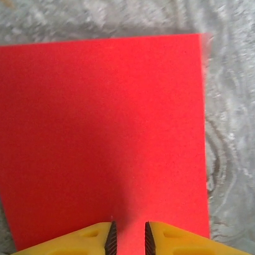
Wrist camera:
### In the wrist-mounted camera's frame, is an up or a down shift needed to point at the paper near (87, 124)?
up

### How far does the paper near (87, 124) lie from the point of view of this shot? Roughly is fine.
8 cm

### For the next grasp on the paper near (87, 124), shift left or shift right?
left

